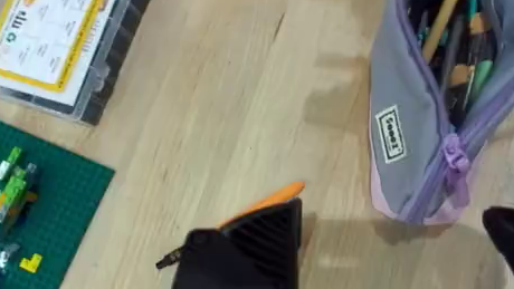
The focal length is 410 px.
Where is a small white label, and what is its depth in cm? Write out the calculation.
Pixel: (388, 115)
Opposite edges: (385, 109), (396, 160)
Span in pixels = √((396 − 385)² + (160 − 109)²) = 52 px
Actual span ≈ 4.0 cm
Depth = focal length × actual span / span in pixels = 410 × 4.0 / 52 = 31.5 cm
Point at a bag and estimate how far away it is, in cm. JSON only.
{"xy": [425, 153], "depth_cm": 27.3}
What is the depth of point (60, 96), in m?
0.362
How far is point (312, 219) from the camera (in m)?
0.352
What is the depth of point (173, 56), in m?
0.396
